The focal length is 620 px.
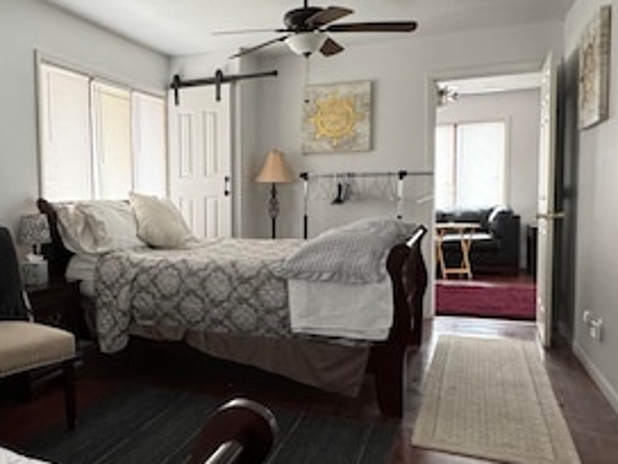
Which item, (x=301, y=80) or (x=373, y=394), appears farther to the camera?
(x=301, y=80)

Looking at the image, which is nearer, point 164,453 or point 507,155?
point 164,453

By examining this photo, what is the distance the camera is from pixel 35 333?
259 cm

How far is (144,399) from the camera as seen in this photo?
320 centimetres

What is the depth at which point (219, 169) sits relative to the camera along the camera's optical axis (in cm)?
542

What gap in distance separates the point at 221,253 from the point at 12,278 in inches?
51.2

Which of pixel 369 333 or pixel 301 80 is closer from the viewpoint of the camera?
pixel 369 333

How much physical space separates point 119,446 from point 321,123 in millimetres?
3807

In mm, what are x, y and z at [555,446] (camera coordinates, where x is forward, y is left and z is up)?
(2957, -982, -912)

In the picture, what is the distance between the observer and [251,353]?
11.0 feet

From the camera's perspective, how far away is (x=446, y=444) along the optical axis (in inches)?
114

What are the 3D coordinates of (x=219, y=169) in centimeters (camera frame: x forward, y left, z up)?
(542, 83, 55)

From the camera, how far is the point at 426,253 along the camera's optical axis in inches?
213

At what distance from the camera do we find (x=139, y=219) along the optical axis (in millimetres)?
4044

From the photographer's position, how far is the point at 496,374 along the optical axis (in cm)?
399

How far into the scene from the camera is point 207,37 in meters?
4.88

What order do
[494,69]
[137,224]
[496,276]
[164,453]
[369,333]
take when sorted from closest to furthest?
1. [164,453]
2. [369,333]
3. [137,224]
4. [494,69]
5. [496,276]

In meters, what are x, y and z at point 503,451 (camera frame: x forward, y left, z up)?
(2.87, -0.76, -0.92)

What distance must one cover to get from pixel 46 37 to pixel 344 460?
3004 mm

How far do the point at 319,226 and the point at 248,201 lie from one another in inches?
26.8

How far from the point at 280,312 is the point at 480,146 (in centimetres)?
657

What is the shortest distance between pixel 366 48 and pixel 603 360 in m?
3.05

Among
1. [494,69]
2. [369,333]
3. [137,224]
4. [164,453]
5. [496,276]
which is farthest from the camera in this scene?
[496,276]
